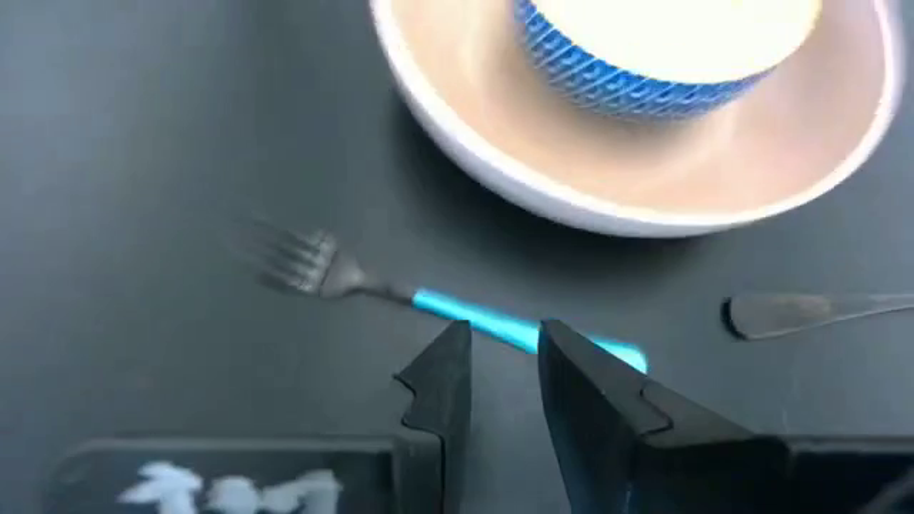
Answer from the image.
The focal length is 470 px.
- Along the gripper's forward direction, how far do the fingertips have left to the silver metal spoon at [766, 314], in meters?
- approximately 0.085 meters
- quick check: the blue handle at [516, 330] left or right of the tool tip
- right
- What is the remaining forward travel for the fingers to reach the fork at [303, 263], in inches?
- approximately 3.3 inches
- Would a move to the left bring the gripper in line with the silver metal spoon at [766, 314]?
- nope
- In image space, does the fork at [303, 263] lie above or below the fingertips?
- above
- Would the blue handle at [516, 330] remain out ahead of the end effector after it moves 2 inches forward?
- yep
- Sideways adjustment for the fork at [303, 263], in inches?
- left 3.0 inches
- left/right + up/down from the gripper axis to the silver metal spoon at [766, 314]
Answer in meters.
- right 0.124 meters / down 0.038 meters
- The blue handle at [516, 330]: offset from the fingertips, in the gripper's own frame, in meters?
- right 0.012 meters / down 0.037 meters / forward 0.070 meters
